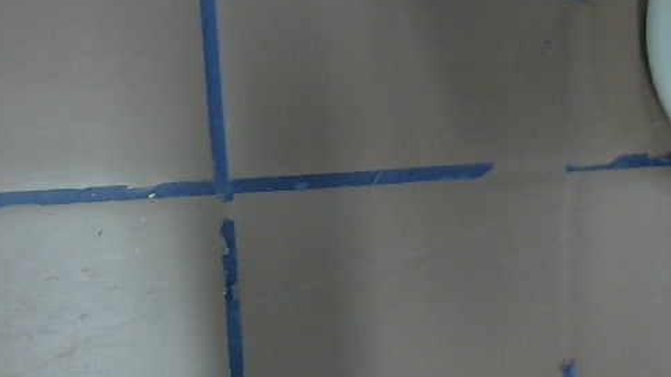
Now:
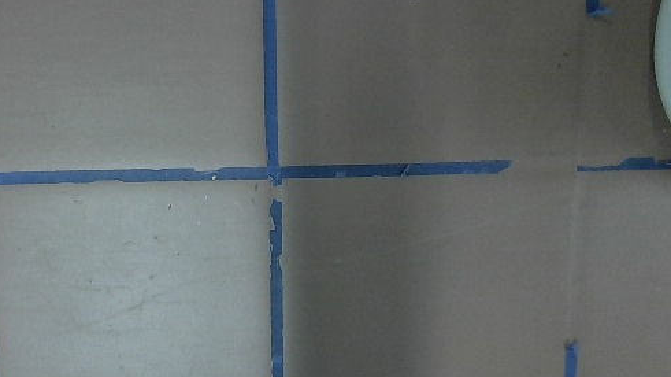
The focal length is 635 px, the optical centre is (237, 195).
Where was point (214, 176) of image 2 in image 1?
[152, 194]
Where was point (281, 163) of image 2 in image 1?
[231, 176]
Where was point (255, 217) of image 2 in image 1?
[203, 240]
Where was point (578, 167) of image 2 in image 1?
[567, 168]
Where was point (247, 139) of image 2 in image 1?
[190, 148]
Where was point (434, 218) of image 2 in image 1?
[410, 232]
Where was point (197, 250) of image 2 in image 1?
[136, 282]
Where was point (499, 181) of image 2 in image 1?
[480, 186]
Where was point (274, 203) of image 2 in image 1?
[226, 223]
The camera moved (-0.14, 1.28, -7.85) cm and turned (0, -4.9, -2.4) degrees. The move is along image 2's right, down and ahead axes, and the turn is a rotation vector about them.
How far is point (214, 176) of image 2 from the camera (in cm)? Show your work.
In image 1: (152, 194)
Lens distortion: small
Without the rotation = (152, 194) rotated by (0, 4.9, 2.4) degrees = (207, 192)
Shift in y = 192 - 176 = 16 px
Pixels from centre = 192 - 195 = -3 px
Depth = (focal length · move down - pixels from centre · move ahead) / shift = (635 · 1.28 - (-3) · (-7.85)) / 16 = (812.8 - 23.55) / 16 = 789.25 / 16 = 49.3 cm
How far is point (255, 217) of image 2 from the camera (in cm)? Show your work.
In image 1: (203, 240)
Lens distortion: small
Without the rotation = (203, 240) rotated by (0, 4.9, 2.4) degrees = (255, 240)
Shift in y = 240 - 217 = 23 px
Pixels from centre = 240 - 195 = 45 px
Depth = (focal length · move down - pixels from centre · move ahead) / shift = (635 · 1.28 - 45 · (-7.85)) / 23 = (812.8 - (-353.25)) / 23 = 1166.05 / 23 = 50.7 cm
